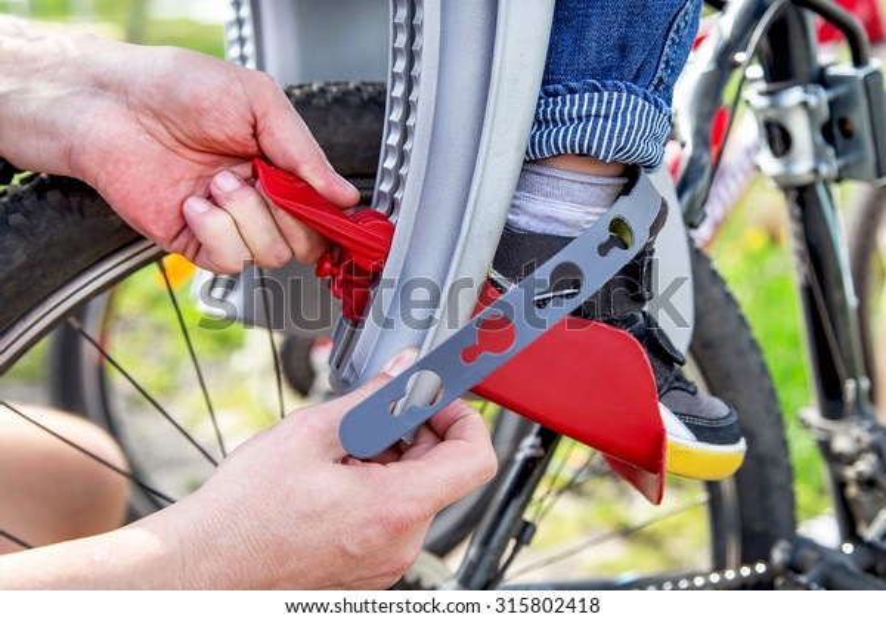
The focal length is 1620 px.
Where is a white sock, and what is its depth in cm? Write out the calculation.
Location: (560, 200)
Edge pixels: (511, 205), (620, 192)
Apparent span = √((620 - 511)² + (205 - 192)²) = 110 px
Actual span ≈ 4.9 cm
Depth = focal length × actual span / apparent span = 1620 × 4.9 / 110 = 72.2 cm
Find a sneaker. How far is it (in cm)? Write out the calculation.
Location: (625, 309)
Edge pixels: (510, 229), (737, 468)
Apparent span = √((737 - 510)² + (468 - 229)²) = 330 px
Actual span ≈ 15.9 cm
Depth = focal length × actual span / apparent span = 1620 × 15.9 / 330 = 78.1 cm
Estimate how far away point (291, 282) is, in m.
0.86
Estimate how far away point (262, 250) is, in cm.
72.5
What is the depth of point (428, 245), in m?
0.70
